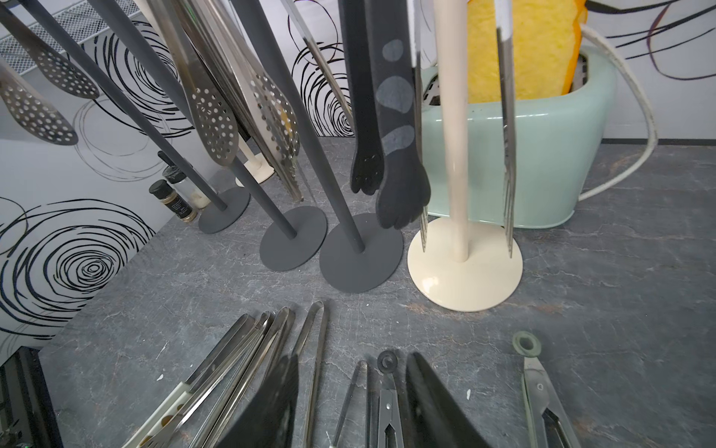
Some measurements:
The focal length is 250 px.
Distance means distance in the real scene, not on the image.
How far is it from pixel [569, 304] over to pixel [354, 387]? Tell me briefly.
Going straight from pixel [569, 304] to pixel [354, 387] covers 25.0 centimetres.
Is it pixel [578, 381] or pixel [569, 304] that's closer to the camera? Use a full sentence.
When pixel [578, 381] and pixel [569, 304] are compared by distance to the camera, the closer is pixel [578, 381].
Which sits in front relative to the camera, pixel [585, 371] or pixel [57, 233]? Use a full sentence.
Of pixel [585, 371] and pixel [57, 233], the lower depth value goes to pixel [585, 371].
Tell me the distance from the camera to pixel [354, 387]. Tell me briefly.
Measured from the camera, pixel [354, 387] is 28.9 centimetres away.
